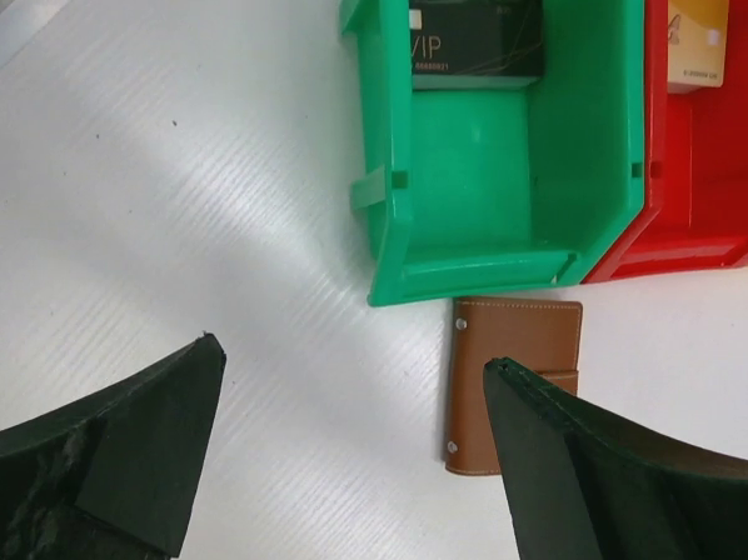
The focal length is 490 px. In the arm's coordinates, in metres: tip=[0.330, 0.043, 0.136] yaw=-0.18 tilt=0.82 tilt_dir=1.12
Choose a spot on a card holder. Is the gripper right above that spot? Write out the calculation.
Card holder: pixel (535, 331)
Spot straight below the gripper: (296, 320)
Offset right in the picture ≈ 0.136 m
Offset up in the picture ≈ -0.009 m
Picture right, in the arm's axes = (cos(yaw), sin(yaw)) = (cos(-0.18), sin(-0.18)) = (0.984, -0.179)
Picture up, in the arm's axes = (-sin(yaw), cos(yaw)) = (0.179, 0.984)
Move = offset right · picture right + offset up · picture up = 0.136 · (0.984, -0.179) + (-0.009) · (0.179, 0.984) = (0.132, -0.033) m
New position = tip + move = (0.330, 0.043) + (0.132, -0.033) = (0.462, 0.010) m
Distance to move = √(0.132² + (-0.033)²) = 0.136 m
Lined up (within 0.02 m)? 0.136 ≥ 0.02, so no
